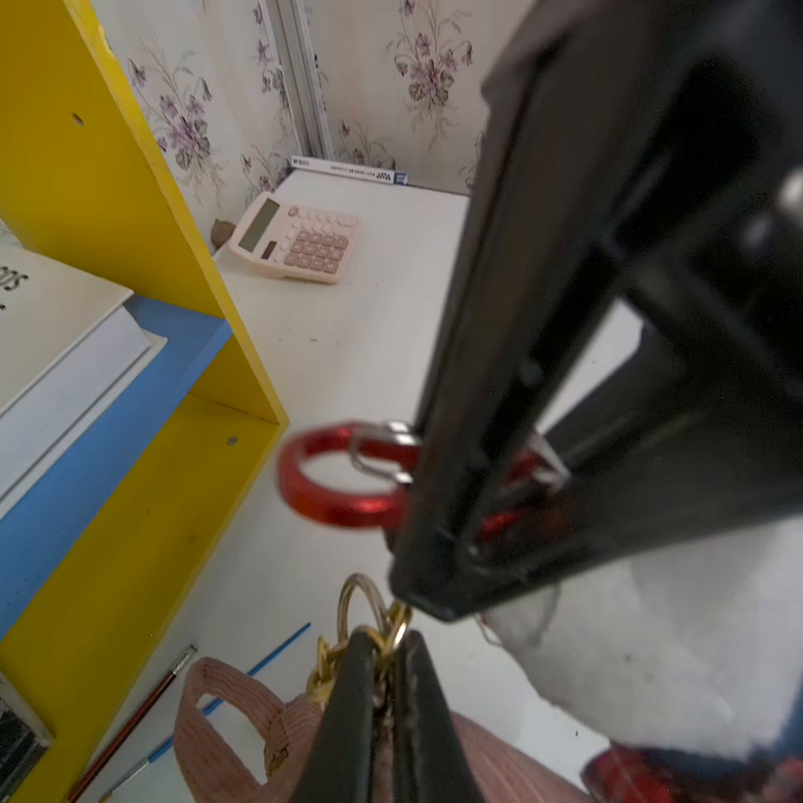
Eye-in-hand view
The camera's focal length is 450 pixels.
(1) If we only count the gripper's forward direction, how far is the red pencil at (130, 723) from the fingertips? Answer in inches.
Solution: 4.7 inches
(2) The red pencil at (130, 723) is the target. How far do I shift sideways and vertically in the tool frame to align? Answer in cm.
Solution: left: 17.8 centimetres, then down: 24.2 centimetres
